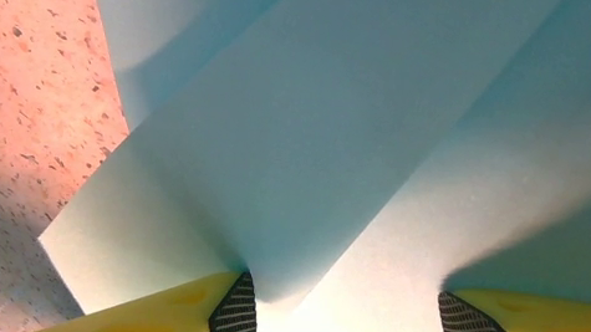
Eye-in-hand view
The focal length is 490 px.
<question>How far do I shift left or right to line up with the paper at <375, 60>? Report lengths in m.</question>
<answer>0.002 m to the right.</answer>
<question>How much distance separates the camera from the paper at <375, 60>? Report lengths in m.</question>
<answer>Around 0.068 m.</answer>
